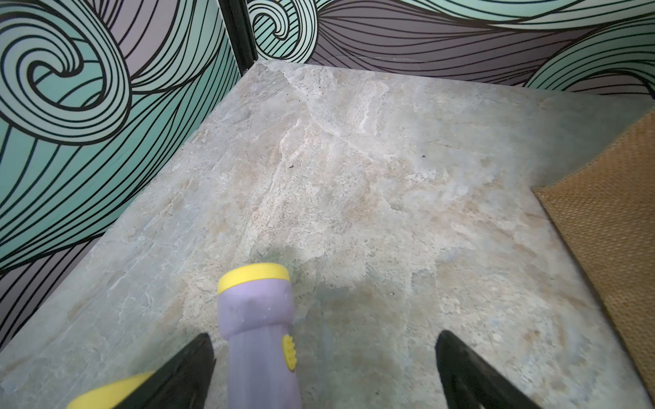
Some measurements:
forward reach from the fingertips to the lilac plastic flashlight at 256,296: 3 centimetres.
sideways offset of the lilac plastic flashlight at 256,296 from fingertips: 4 centimetres to the left.
